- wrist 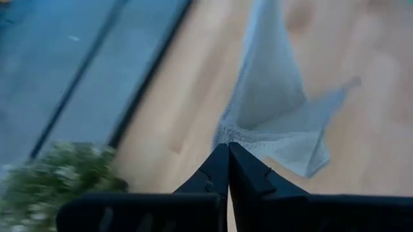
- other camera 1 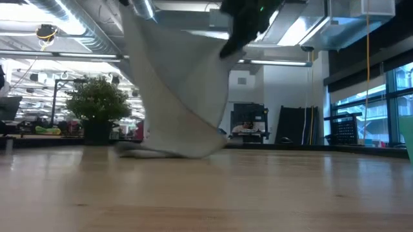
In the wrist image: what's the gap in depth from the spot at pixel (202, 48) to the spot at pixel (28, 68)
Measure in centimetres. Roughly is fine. The spot at pixel (28, 68) is 140 cm farther back.
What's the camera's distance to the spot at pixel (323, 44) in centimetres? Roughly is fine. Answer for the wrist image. Roughly 45 cm from the viewpoint.
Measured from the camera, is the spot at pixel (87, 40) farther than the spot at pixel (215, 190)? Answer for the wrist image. Yes
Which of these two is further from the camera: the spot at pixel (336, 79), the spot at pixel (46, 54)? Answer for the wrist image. The spot at pixel (46, 54) sits farther back.
